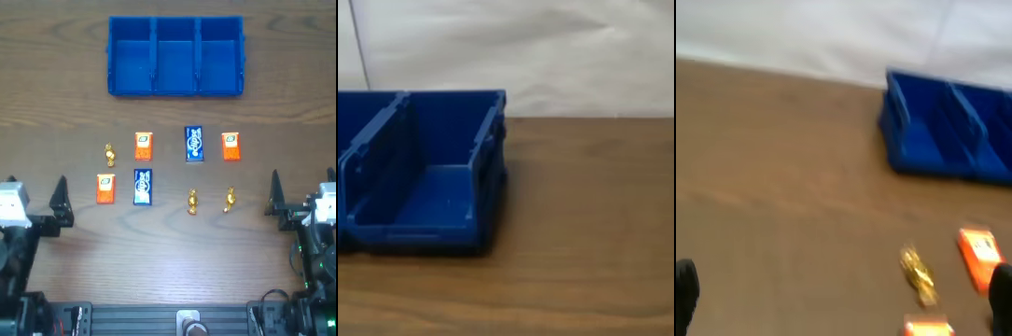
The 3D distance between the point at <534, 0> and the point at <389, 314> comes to thirty-five centimetres.
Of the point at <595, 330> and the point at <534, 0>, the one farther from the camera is the point at <534, 0>.
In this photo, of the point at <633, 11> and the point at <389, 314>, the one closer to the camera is the point at <389, 314>.
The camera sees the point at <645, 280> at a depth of thirty-five centimetres.
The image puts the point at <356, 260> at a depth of forty centimetres.
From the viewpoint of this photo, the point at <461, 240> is thirty-seven centimetres away.
